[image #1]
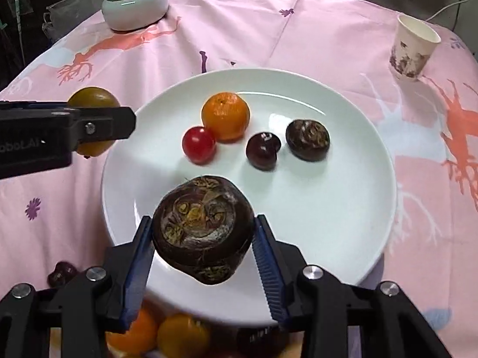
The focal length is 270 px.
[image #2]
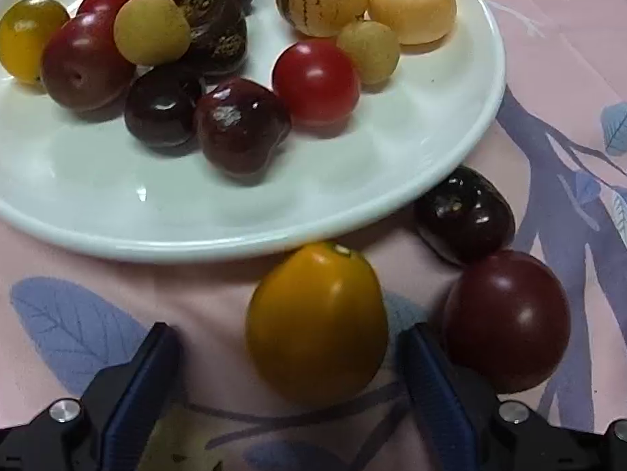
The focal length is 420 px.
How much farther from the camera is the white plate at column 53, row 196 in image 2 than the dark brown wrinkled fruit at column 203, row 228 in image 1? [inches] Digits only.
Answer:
1.0
